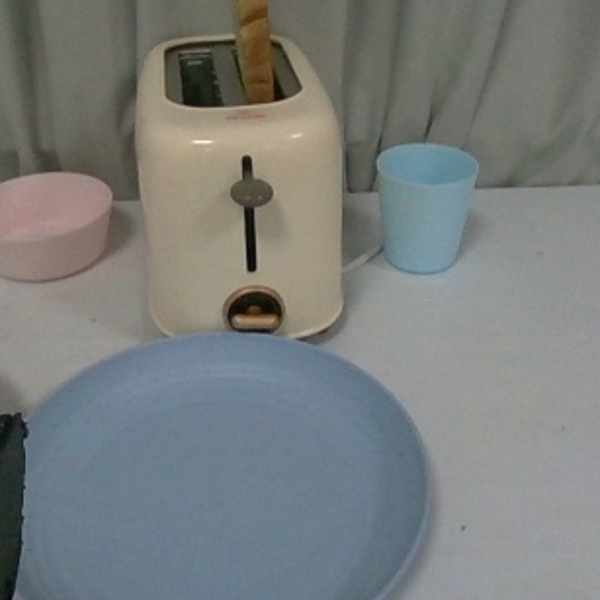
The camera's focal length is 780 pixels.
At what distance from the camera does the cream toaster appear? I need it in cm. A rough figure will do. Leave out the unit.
46
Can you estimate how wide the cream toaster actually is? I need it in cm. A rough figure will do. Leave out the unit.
13
